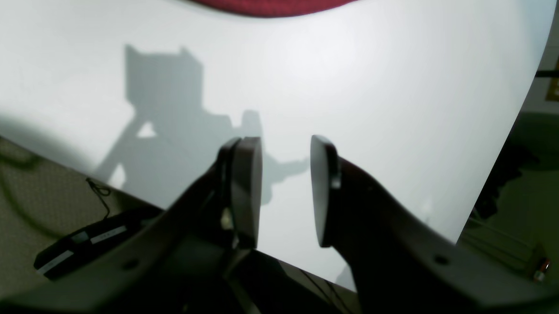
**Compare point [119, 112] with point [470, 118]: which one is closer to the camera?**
Point [119, 112] is closer.

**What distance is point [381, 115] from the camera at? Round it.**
Its depth is about 29 centimeters.

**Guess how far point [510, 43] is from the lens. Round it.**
About 41 centimeters from the camera.

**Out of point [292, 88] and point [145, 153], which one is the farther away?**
Farther: point [292, 88]

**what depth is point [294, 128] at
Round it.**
Somewhere near 23 centimeters.

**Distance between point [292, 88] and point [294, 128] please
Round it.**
I get 3 centimeters.

